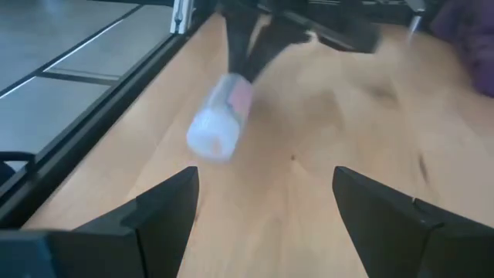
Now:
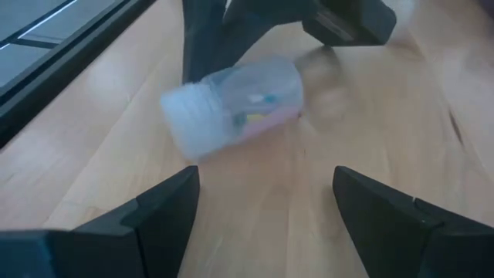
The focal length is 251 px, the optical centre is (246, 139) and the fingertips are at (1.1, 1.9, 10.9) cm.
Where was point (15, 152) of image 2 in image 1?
[72, 186]
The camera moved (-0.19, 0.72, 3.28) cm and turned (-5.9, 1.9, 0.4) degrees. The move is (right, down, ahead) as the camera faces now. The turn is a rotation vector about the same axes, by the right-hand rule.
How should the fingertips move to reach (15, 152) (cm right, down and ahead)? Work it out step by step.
In image 1: (72, 186)
Lens distortion: small
Corrected for the turn = (72, 186) rotated by (5.9, -1.9, -0.4) degrees = (62, 162)
Disparity in x = 62 − 15 = 47 px
Pixels from centre = 62 − 246 = -184 px
Depth = (focal length × move right − pixels from centre × move ahead) / disparity = (251 × (-0.19) − (-184) × 3.28) / 47 = (-47.69 − (-603.52)) / 47 = 555.83 / 47 = 11.8 cm
Right of the camera = (x − centre x) × depth / focal length = (15 − 246) × 11.8 / 251 = -10.9 cm
Down from the camera = (y − centre y) × depth / focal length = (152 − 139) × 11.8 / 251 = 0.6 cm
From the fingertips = (right, down, depth) − fingertips = (-10.9, 0.6, 11.8) − (1.1, 1.9, 10.9) = (-12.0, -1.3, 0.9) cm
Between the fingers? no
